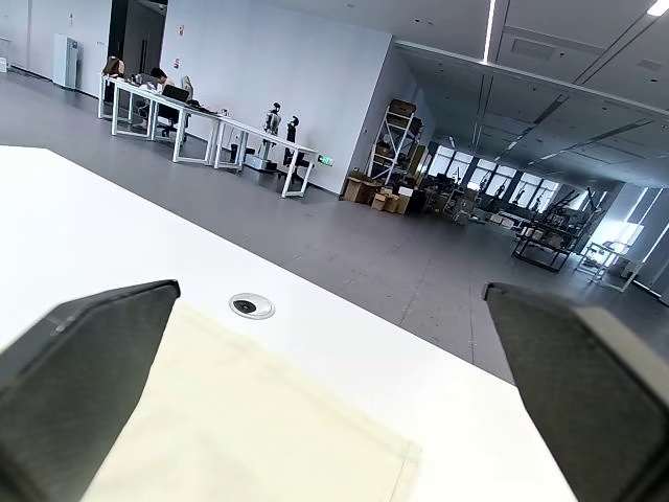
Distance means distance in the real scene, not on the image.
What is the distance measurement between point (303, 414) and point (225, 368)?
0.282 feet

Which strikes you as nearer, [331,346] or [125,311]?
[125,311]

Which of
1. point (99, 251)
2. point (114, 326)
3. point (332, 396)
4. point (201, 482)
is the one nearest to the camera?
point (114, 326)

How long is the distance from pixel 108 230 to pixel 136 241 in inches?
1.74

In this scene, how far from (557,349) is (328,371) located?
0.294 metres

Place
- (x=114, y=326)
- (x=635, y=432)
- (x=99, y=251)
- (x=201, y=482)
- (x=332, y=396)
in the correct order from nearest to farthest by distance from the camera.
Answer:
(x=635, y=432), (x=114, y=326), (x=201, y=482), (x=332, y=396), (x=99, y=251)

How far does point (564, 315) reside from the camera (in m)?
0.063

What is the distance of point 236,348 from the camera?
32.8cm

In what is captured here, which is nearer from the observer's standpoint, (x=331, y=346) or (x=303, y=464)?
(x=303, y=464)

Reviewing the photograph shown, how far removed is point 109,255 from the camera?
41.1cm

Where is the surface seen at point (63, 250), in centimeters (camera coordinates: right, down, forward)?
(-33.2, -2.3, 38.9)

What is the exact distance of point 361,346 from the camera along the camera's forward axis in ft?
1.305

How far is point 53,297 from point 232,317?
173 mm

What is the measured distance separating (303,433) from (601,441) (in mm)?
246

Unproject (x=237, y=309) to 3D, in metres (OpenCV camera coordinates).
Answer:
(-0.118, 0.049, 0.390)

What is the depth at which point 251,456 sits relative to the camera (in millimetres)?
232

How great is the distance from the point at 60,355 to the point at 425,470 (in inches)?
11.50

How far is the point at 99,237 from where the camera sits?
17.32 inches

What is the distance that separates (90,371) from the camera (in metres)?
0.060

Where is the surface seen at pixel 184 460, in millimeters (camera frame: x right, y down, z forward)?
(-101, 129, 214)

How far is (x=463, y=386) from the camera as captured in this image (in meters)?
0.387

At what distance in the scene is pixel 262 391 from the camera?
0.289 meters

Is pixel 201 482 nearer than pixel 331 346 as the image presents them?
Yes
